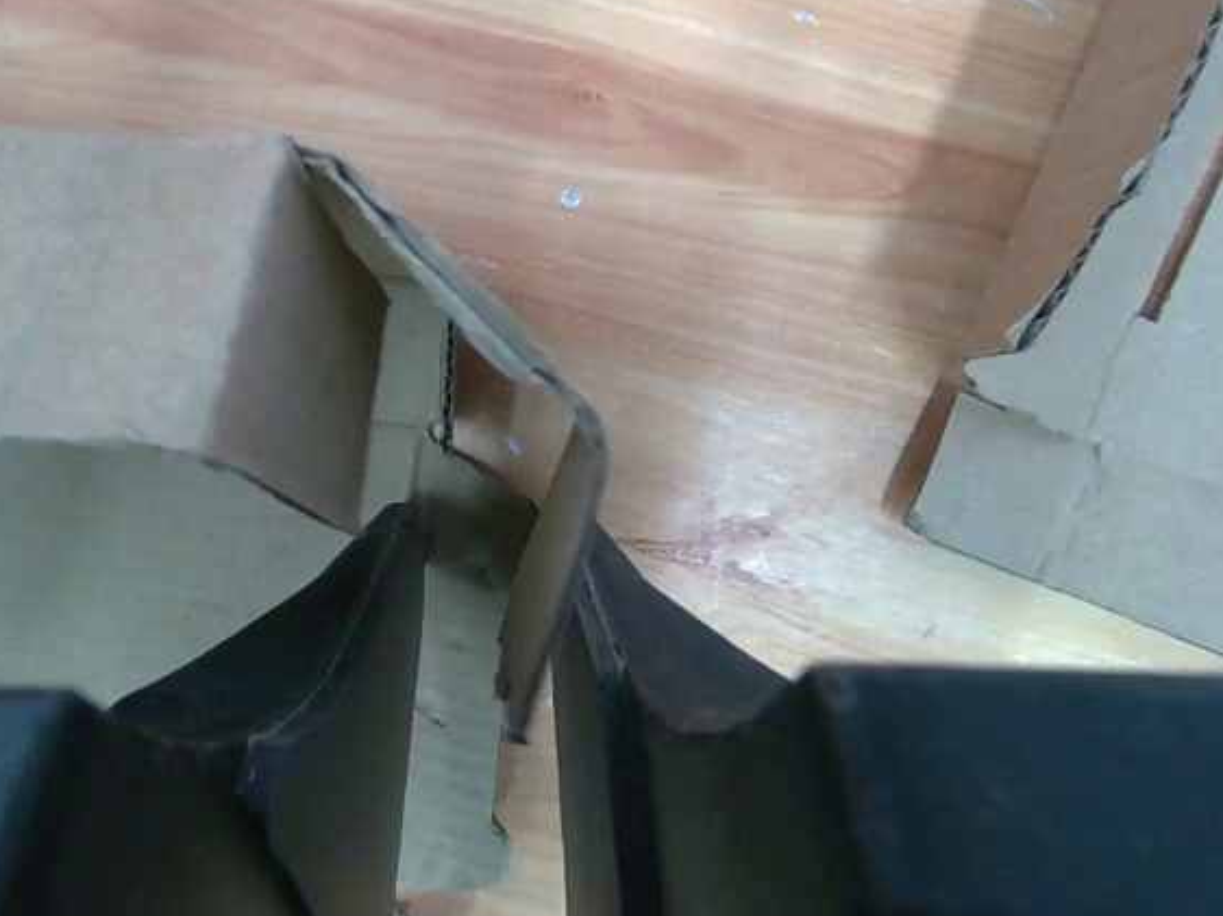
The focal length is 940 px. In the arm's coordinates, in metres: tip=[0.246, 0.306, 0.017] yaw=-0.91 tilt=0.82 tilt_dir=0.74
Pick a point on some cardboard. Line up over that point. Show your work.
Cardboard: at (20, 373)
Where the gripper would land: (447, 532)
Error right in the image: about -0.032 m
Error up in the image: about 0.026 m
Image right, in the arm's axes = (cos(yaw), sin(yaw)) = (cos(-0.91), sin(-0.91)) = (0.614, -0.790)
Image up, in the arm's axes = (-sin(yaw), cos(yaw)) = (0.790, 0.614)
Move = error right * image right + error up * image up = -0.032 * (0.614, -0.790) + 0.026 * (0.790, 0.614) = (0.001, 0.041) m
Target = tip + move = (0.246, 0.306) + (0.001, 0.041) = (0.247, 0.347) m
Length of the move = sqrt(0.001^2 + 0.041^2) = 0.041 m
Lined up already (within 0.02 m)? 0.041 >= 0.02, so no
